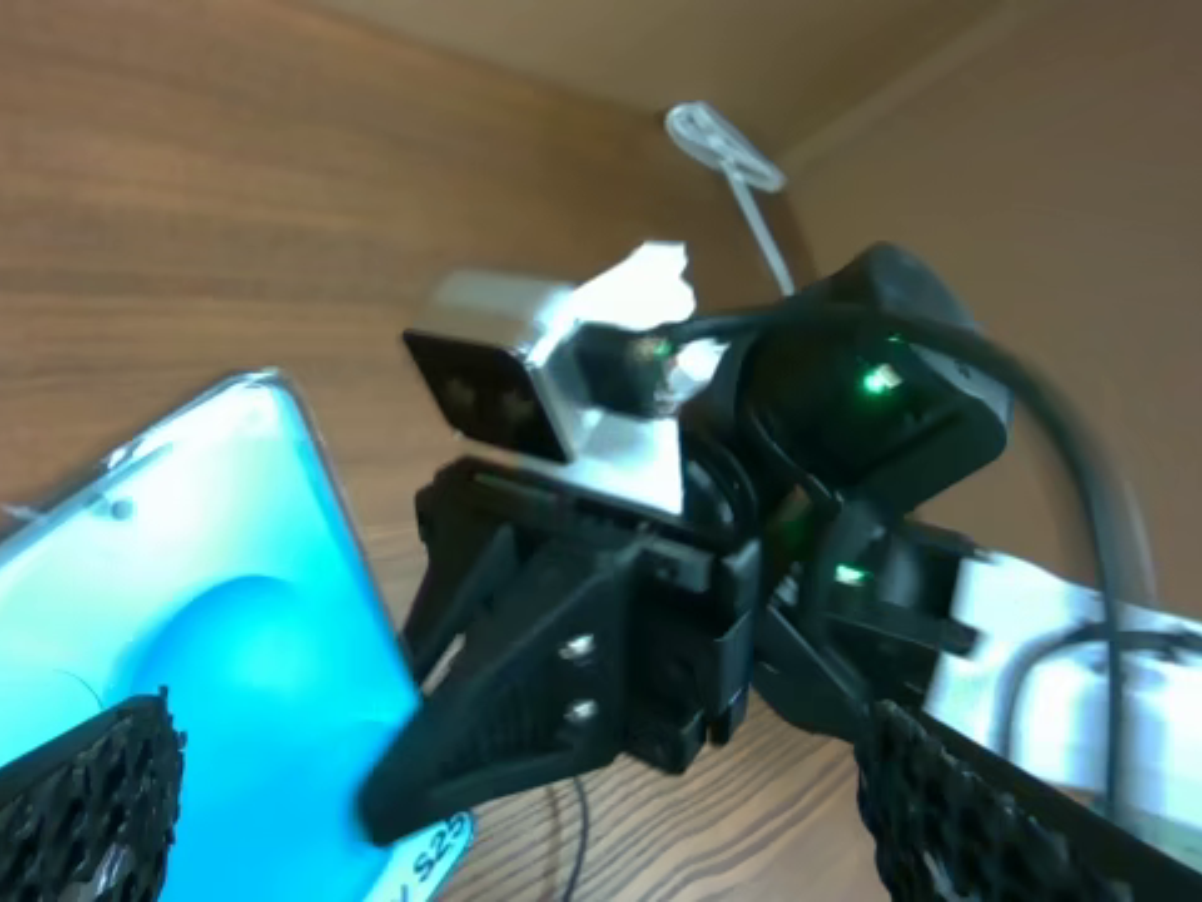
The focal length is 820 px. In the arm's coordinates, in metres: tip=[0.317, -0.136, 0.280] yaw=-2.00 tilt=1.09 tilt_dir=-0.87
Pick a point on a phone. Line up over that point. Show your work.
Phone: pixel (179, 580)
Where the gripper would land: (271, 784)
Gap right in the image ≈ -0.029 m
Gap up in the image ≈ 0.027 m
Image right, in the arm's axes = (cos(yaw), sin(yaw)) = (cos(-2.00), sin(-2.00)) = (-0.416, -0.909)
Image up, in the arm's axes = (-sin(yaw), cos(yaw)) = (0.909, -0.416)
Move = gap right × image right + gap up × image up = -0.029 × (-0.416, -0.909) + 0.027 × (0.909, -0.416) = (0.037, 0.015) m
Goal = tip + move = (0.317, -0.136) + (0.037, 0.015) = (0.354, -0.121) m
Length of the move = √(0.037² + 0.015²) = 0.040 m
Lined up to begin with (within 0.02 m)? 0.040 ≥ 0.02, so no
